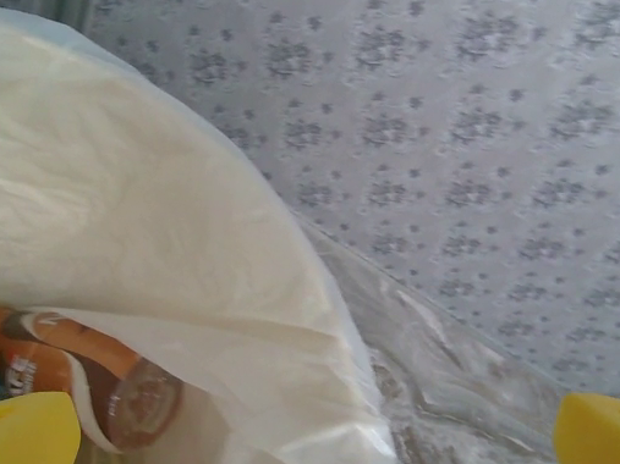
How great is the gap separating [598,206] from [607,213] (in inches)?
0.47

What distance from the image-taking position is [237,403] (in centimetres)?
17.9

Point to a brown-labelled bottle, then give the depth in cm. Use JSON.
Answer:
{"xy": [95, 379], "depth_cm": 23.1}

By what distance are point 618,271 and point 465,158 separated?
233 millimetres

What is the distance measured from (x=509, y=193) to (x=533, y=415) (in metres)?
0.354

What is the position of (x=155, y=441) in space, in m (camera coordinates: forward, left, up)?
(0.277, 0.090, -0.123)

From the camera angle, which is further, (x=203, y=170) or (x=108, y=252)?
(x=108, y=252)

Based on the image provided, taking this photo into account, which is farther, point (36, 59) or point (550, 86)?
point (550, 86)

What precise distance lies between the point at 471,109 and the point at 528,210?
0.141 metres

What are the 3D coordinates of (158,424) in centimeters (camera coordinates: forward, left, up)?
(26.1, 8.4, -10.6)

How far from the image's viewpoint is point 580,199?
478 mm

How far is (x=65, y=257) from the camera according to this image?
249mm

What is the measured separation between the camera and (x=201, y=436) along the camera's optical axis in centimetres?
25.2

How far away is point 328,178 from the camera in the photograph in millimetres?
551

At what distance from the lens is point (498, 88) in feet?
1.366

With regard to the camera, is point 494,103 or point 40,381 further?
point 494,103

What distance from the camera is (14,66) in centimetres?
17.2

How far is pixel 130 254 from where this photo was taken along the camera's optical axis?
0.726 ft
